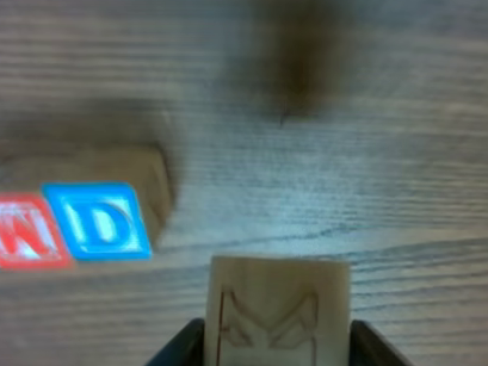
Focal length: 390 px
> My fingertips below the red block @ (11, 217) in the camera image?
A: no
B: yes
B
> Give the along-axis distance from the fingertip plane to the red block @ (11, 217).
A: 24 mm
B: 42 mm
B
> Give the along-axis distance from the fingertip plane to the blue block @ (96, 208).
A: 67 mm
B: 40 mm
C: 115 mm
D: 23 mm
B
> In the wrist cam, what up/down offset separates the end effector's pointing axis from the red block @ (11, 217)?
Up by 12 mm
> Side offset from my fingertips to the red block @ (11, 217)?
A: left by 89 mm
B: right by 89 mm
A
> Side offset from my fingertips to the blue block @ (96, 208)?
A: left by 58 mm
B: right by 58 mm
A
